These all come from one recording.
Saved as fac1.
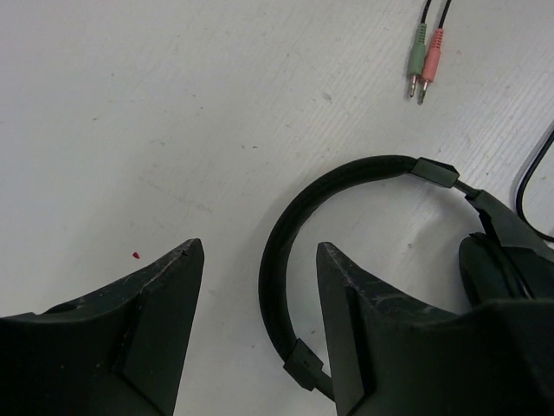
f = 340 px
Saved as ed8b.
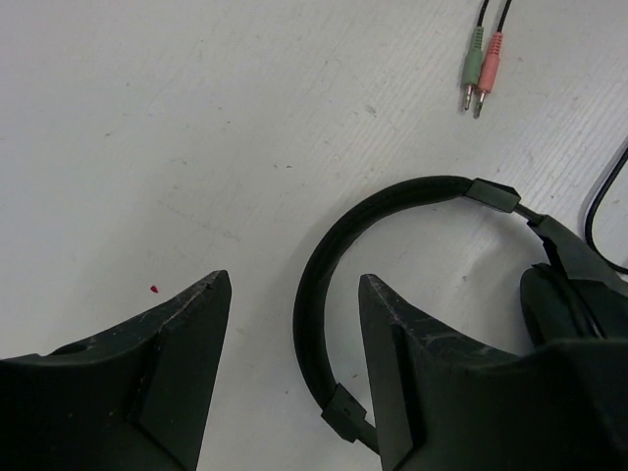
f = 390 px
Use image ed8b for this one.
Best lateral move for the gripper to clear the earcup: left.
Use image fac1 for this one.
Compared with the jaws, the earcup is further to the right in the image.
